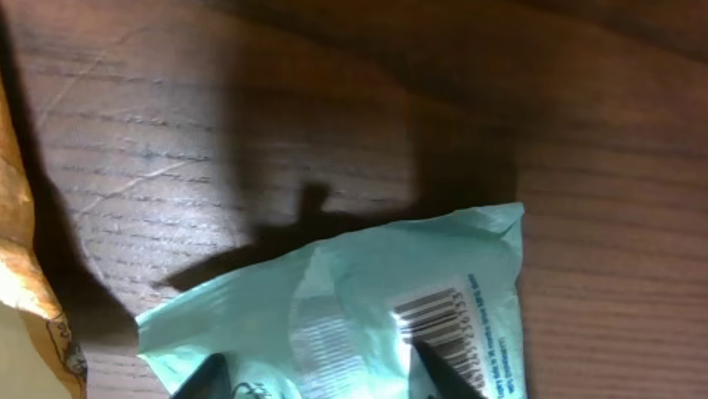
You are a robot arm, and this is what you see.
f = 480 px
the depth at point (x=417, y=274)?
A) 9.6 cm B) 6.0 cm C) 15.4 cm
A
Work out how far point (x=271, y=379) is from the camera's viewpoint.
A) 4.1 cm B) 9.4 cm C) 6.2 cm
B
Tell me the distance from the viewpoint to point (x=314, y=241).
A) 5.6 cm B) 10.6 cm
B
